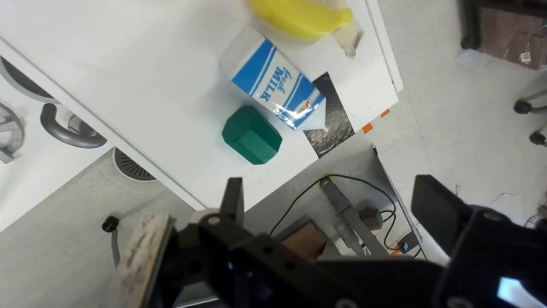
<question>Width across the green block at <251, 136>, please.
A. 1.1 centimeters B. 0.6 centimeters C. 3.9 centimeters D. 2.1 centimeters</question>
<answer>C</answer>
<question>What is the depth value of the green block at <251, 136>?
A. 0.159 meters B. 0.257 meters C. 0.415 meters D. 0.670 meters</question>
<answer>B</answer>
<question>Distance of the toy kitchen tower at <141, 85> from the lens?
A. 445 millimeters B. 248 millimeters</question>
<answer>B</answer>
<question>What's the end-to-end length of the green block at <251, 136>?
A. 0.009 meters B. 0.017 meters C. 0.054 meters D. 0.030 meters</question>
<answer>C</answer>
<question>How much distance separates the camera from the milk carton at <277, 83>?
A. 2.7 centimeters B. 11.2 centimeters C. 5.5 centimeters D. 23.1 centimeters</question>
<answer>D</answer>
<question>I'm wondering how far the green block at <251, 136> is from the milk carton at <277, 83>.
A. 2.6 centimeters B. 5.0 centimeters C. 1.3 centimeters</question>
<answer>B</answer>
